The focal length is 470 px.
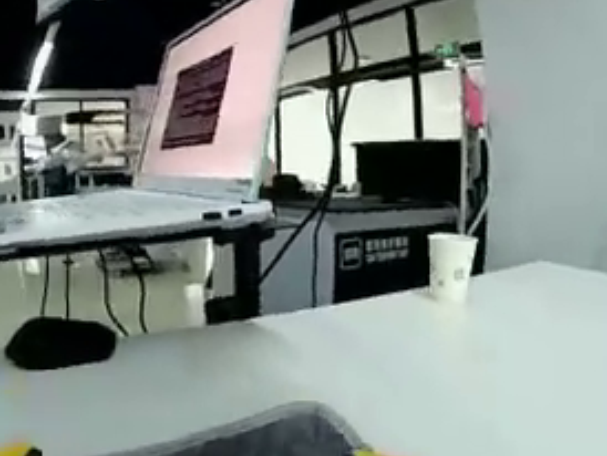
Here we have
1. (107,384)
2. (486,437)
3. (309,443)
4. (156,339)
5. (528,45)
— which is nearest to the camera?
(309,443)

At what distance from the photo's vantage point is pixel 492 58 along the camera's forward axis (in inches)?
95.55

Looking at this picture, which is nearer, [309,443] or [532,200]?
[309,443]

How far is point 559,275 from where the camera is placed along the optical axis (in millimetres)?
801

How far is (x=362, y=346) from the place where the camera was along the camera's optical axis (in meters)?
0.44

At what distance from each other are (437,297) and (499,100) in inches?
86.63

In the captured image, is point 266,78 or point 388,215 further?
point 388,215

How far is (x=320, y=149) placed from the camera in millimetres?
4781

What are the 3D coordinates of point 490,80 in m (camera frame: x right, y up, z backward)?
(1.117, 0.823, -2.456)

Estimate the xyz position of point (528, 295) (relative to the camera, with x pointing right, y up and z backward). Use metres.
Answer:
(0.347, -0.095, -0.647)

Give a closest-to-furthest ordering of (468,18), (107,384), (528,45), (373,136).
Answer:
1. (107,384)
2. (528,45)
3. (468,18)
4. (373,136)

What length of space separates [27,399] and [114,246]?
13.7 centimetres

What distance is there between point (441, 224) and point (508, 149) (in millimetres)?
579

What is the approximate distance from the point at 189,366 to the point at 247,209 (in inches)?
5.66

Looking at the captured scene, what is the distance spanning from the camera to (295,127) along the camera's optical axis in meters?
5.06

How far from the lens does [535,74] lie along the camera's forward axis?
2.24 metres

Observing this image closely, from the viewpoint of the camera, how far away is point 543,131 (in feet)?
7.39

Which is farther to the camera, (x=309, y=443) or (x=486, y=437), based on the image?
(x=486, y=437)

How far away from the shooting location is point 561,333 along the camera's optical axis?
476mm

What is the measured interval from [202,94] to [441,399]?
418 millimetres

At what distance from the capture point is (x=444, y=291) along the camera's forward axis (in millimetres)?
613

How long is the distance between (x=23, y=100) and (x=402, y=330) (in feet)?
21.77

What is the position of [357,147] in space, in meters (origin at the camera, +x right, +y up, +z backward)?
(0.485, 0.687, -3.993)
